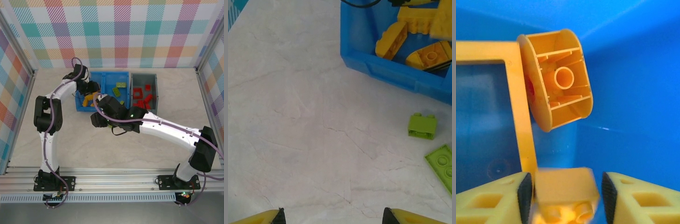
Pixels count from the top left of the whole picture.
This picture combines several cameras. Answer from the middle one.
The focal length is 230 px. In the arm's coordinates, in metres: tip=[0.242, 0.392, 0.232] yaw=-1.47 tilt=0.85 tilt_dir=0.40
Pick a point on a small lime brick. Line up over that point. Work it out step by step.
Small lime brick: at (422, 125)
Spot straight below the gripper: (387, 216)
Error right in the picture ≈ 0.054 m
Error up in the picture ≈ 0.103 m
Picture right, in the arm's axes = (cos(yaw), sin(yaw)) = (cos(-1.47), sin(-1.47)) = (0.101, -0.995)
Picture up, in the arm's axes = (-sin(yaw), cos(yaw)) = (0.995, 0.101)
Move = error right × picture right + error up × picture up = 0.054 × (0.101, -0.995) + 0.103 × (0.995, 0.101) = (0.108, -0.043) m
New position = tip + move = (0.242, 0.392) + (0.108, -0.043) = (0.350, 0.349) m
Distance to move = √(0.108² + (-0.043)²) = 0.116 m
Lined up before the move (within 0.02 m)? 0.116 ≥ 0.02, so no
